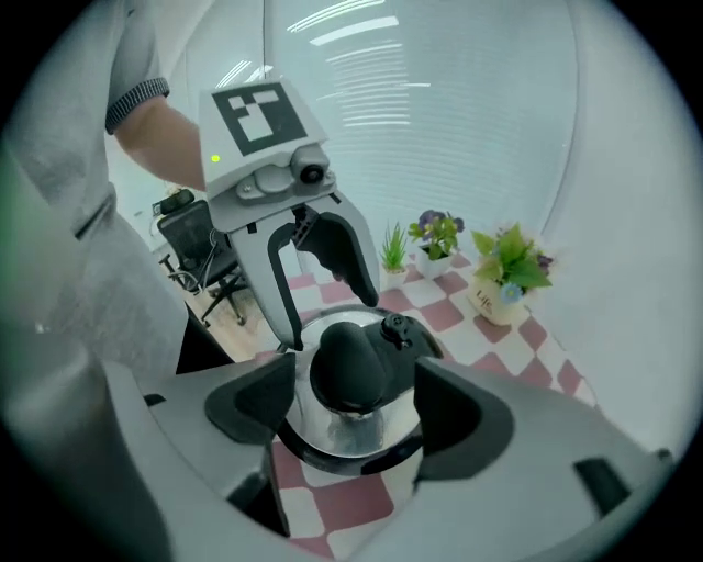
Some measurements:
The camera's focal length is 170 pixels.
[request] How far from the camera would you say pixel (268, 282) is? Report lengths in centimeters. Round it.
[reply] Depth: 12 centimeters.
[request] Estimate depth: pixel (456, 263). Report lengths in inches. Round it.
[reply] Looks like 17 inches.
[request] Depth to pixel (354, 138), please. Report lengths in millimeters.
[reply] About 463 millimeters.
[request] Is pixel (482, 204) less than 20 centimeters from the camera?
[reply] no
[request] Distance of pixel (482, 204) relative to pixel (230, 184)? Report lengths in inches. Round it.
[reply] roughly 23 inches
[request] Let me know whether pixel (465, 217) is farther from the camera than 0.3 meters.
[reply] yes
